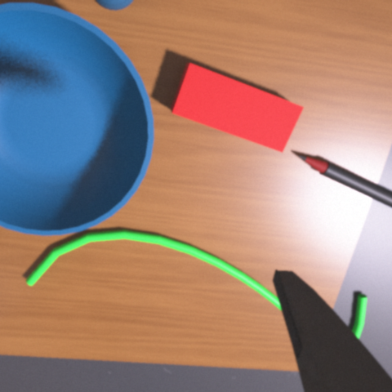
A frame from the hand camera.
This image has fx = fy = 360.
How far is the bowl at pixel 34,118 from where the picture was taken? Answer: ~19.8 cm.
Okay, the pen at pixel 390,200 versus the surface at 261,121: which one's closer to the camera? Answer: The surface at 261,121.
Depth order question: does the surface at 256,372 come after the block at pixel 235,108 going away from the camera? Answer: Yes.
By how much does the camera's distance to the surface at 352,268 exceed its distance to the surface at 81,3? Answer: ~8.5 cm.
What is the distance between the camera and the surface at 111,248? Answer: ~23.7 cm.
I need the actual distance from the bowl at pixel 34,118 to the block at pixel 235,108, not the on-screen one. Answer: ~11.2 cm.
Which is closer: the surface at 342,264, the surface at 388,73? Answer: The surface at 388,73.
